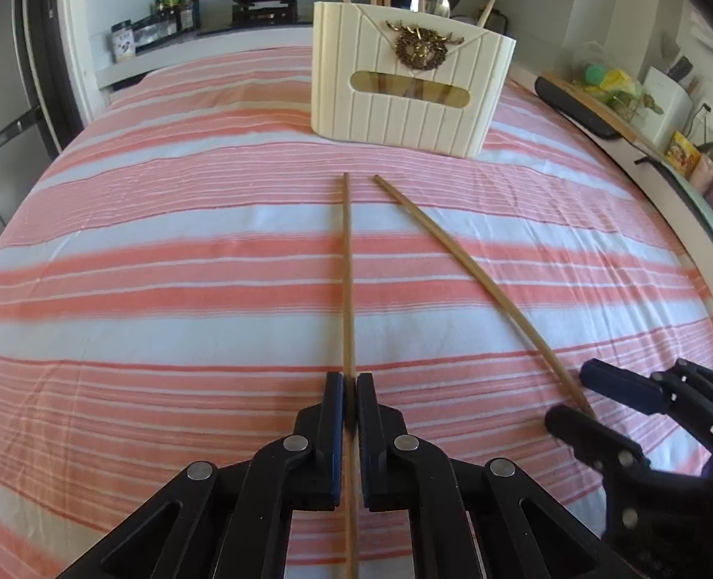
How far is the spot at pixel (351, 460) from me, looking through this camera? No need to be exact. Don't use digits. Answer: Eleven centimetres.
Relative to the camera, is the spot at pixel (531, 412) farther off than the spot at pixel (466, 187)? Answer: Nope.
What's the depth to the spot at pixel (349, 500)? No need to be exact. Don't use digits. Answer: Ten centimetres.
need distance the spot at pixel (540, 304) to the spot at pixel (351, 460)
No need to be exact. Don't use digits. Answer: Fourteen centimetres.
